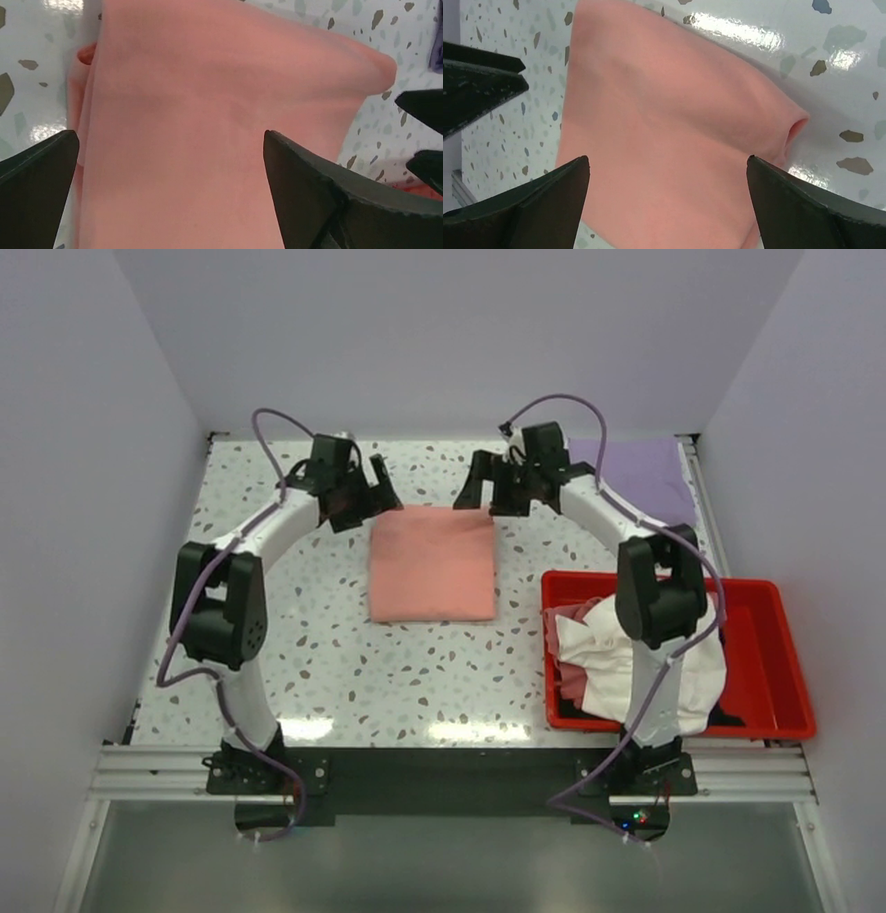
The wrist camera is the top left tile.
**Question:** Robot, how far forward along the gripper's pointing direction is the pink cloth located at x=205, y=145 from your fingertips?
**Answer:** Close to 4.7cm.

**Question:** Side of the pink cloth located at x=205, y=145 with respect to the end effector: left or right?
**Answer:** Right, I think.

